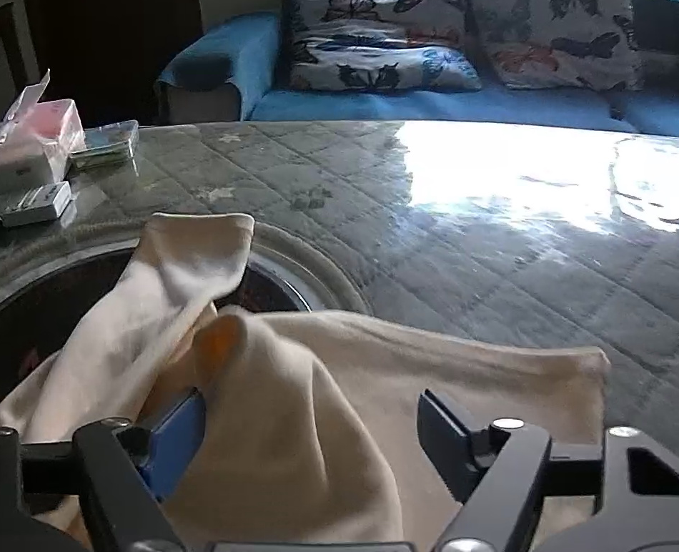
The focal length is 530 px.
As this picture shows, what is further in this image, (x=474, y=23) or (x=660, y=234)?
(x=474, y=23)

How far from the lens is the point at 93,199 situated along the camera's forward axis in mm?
425

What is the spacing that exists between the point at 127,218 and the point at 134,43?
220.2cm

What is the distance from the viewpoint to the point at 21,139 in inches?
16.13

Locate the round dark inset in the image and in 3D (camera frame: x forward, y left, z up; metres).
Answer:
[25, 304], at (0.318, 0.214, -0.020)

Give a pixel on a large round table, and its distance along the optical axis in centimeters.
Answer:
[525,232], 35.3 centimeters

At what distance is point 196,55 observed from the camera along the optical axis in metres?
1.29

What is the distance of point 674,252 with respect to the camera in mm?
327

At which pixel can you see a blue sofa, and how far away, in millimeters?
[454,106], 1454 millimeters

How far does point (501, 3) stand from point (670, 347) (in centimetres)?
171.9

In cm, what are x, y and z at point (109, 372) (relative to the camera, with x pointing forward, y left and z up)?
(23.9, 11.1, -4.7)

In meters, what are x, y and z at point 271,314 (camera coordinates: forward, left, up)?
(0.284, 0.036, -0.021)

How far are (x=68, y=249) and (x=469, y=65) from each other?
1.55 metres

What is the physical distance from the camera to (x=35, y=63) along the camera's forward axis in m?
2.08

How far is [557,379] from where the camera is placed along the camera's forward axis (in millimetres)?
233

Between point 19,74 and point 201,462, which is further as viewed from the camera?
point 19,74

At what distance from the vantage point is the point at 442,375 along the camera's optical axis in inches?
9.89

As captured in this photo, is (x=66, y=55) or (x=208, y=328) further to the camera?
(x=66, y=55)

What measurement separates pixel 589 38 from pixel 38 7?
2.35m

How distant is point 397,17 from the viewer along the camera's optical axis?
5.451 feet
